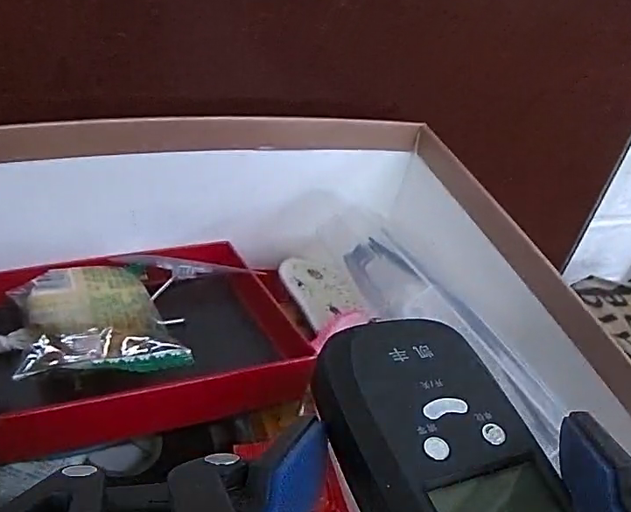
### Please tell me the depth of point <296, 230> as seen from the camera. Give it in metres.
0.317

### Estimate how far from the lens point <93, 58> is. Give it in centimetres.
23.5

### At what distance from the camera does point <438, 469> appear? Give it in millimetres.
134

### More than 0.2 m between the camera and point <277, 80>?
yes

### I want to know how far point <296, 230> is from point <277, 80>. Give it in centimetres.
7.6

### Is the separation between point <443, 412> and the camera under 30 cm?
yes

